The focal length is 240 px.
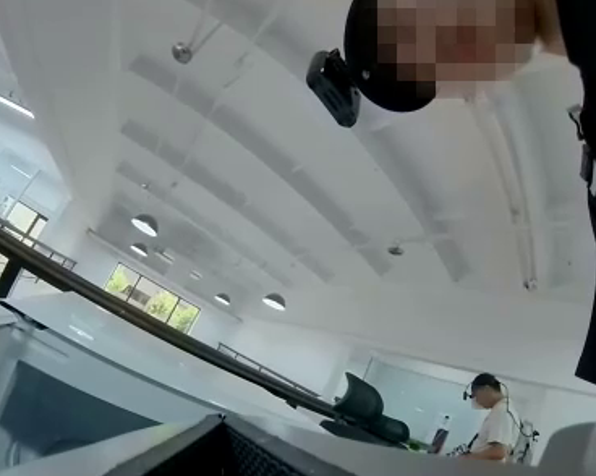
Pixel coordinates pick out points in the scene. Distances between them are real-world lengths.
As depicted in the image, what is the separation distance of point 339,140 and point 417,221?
4.700 ft

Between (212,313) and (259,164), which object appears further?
(212,313)

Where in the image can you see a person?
(494, 418)

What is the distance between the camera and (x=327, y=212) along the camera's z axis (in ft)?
13.668

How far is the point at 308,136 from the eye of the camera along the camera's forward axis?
3237mm

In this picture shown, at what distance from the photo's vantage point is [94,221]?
4.969m

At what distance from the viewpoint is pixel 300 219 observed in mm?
4479

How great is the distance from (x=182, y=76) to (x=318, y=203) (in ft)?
8.677

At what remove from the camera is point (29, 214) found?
3290 millimetres

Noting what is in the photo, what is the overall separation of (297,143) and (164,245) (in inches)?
180.06

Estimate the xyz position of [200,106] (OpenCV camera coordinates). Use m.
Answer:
(-1.243, -1.917, 3.207)

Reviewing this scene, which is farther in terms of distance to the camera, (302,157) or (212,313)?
(212,313)

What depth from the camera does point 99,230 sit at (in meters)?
5.033

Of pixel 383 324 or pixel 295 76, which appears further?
pixel 383 324

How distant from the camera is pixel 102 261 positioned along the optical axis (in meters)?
4.896

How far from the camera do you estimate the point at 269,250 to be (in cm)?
561.0

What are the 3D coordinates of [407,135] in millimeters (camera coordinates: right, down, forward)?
(1190, -1115, 2705)

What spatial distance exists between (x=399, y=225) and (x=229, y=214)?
3.131 metres
